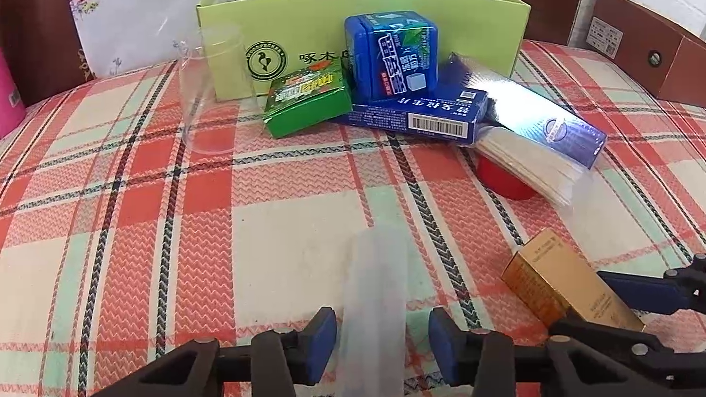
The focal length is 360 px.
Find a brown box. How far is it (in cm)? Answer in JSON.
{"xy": [666, 55], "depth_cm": 33.9}
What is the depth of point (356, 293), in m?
0.166
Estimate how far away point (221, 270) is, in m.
0.176
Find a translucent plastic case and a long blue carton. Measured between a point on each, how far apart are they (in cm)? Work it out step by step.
Translucent plastic case: at (374, 317), depth ≈ 15.3 cm
Long blue carton: at (534, 113), depth ≈ 24.9 cm
Offset in the image plane ≈ 17.3 cm
Depth offset = 24.9 − 15.3 = 9.6 cm
Total distance = √(offset in the image plane² + depth offset²) = √(17.3² + 9.6²) = 19.8 cm
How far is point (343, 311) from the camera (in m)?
0.156
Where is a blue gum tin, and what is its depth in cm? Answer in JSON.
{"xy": [392, 55], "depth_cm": 21.9}
